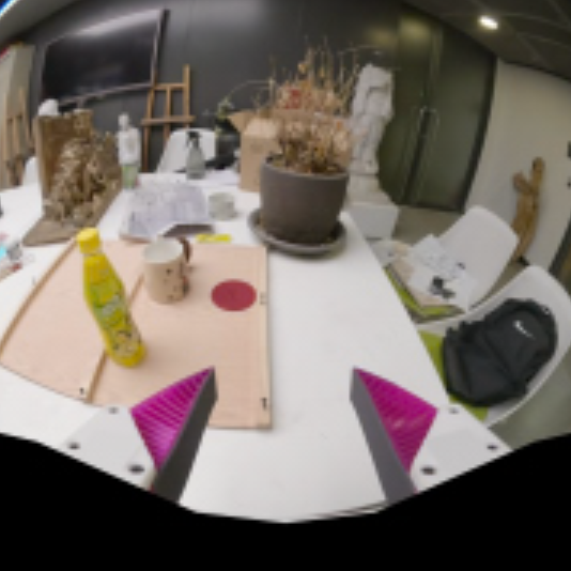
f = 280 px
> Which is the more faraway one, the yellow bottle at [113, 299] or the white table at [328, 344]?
The white table lies farther out.
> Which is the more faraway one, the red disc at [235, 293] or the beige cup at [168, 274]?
The red disc lies farther out.
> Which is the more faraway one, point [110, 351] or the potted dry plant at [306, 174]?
The potted dry plant at [306, 174] lies farther out.
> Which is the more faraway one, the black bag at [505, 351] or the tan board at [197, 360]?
The black bag lies farther out.
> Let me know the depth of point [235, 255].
It's roughly 66.8 centimeters from the lens.
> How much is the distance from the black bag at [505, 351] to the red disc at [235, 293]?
~82.0 centimeters
